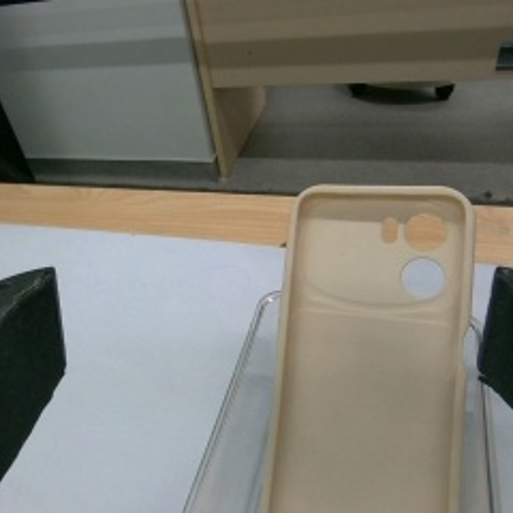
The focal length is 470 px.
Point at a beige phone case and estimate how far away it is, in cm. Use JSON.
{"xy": [368, 413], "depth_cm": 20.2}
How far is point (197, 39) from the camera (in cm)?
134.1
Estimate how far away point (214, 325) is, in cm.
31.6
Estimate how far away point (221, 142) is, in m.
1.550
